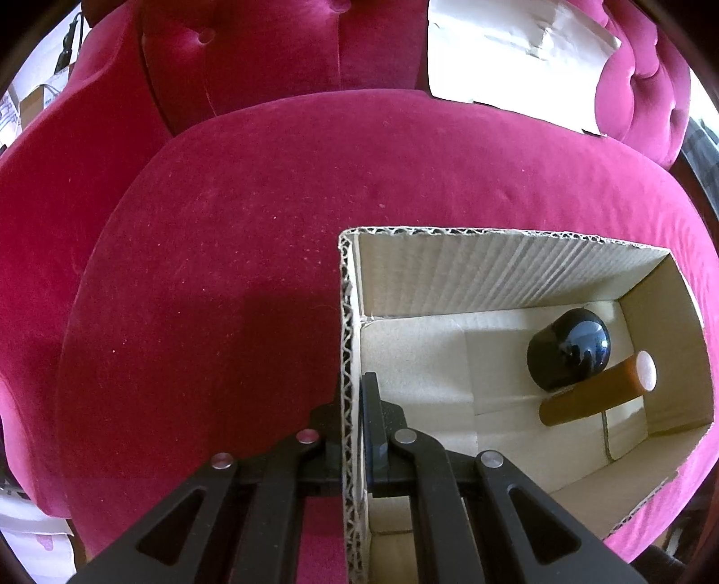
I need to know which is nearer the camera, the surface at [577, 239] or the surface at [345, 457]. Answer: The surface at [345, 457].
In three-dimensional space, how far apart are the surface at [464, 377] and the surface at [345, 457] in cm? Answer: About 9.8 centimeters.
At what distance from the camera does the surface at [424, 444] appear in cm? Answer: About 6.8 centimeters.
